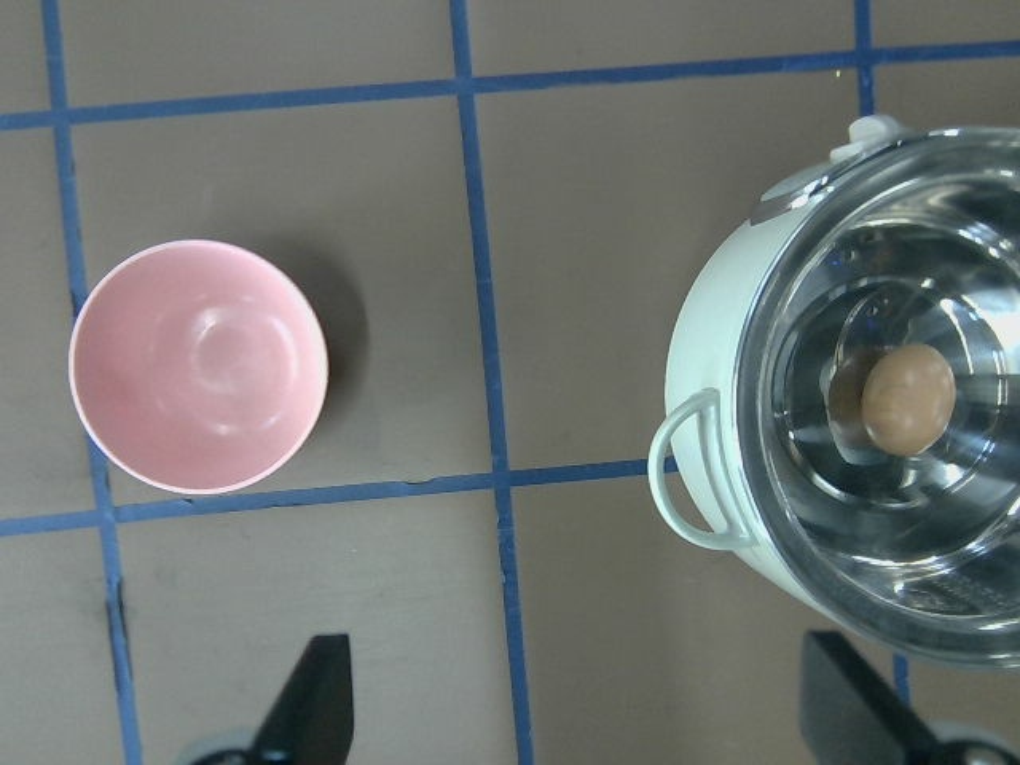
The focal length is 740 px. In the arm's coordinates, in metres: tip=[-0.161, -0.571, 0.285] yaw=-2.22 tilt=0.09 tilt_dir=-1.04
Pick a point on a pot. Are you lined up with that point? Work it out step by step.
Pot: at (845, 362)
Where the gripper would land: (519, 470)
Offset right in the picture ≈ 0.179 m
Offset up in the picture ≈ 0.063 m
Picture right, in the arm's axes = (cos(yaw), sin(yaw)) = (cos(-2.22), sin(-2.22)) = (-0.605, -0.797)
Picture up, in the arm's axes = (-sin(yaw), cos(yaw)) = (0.797, -0.605)
Move = offset right * picture right + offset up * picture up = 0.179 * (-0.605, -0.797) + 0.063 * (0.797, -0.605) = (-0.058, -0.181) m
New position = tip + move = (-0.161, -0.571) + (-0.058, -0.181) = (-0.219, -0.752) m
Distance to move = sqrt((-0.058)^2 + (-0.181)^2) = 0.190 m
Lined up (within 0.02 m)? 0.190 >= 0.02, so no
